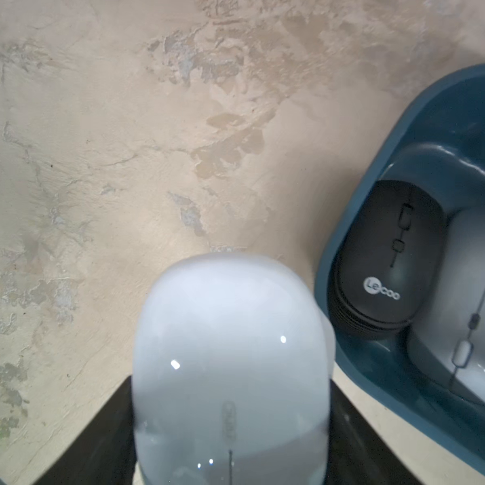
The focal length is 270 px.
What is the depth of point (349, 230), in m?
0.174
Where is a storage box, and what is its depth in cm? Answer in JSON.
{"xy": [477, 96], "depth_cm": 14.7}
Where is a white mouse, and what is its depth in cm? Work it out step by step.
Position in the image: (229, 348)
Edge pixels: (133, 369), (331, 369)
Size in pixels = 331 - 133 = 198 px
Real size ≈ 5.6 cm
Depth = focal length * real size / size in pixels = 270 * 5.6 / 198 = 7.6 cm
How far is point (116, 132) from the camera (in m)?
0.229
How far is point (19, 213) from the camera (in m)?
0.237
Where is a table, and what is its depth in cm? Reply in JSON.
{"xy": [36, 168], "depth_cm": 23.7}
